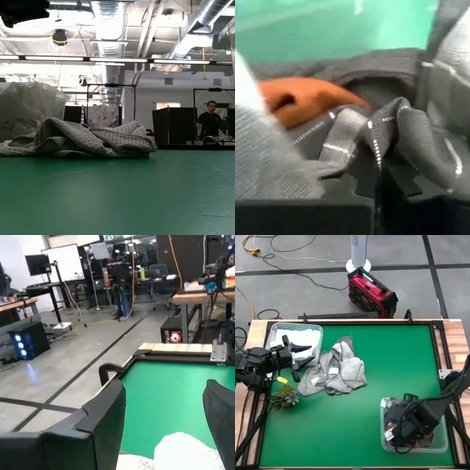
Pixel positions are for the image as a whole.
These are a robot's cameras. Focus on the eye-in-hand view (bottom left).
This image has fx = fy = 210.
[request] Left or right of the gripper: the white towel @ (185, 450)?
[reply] Right.
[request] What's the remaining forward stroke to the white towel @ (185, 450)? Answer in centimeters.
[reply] Around 17.8 centimeters.
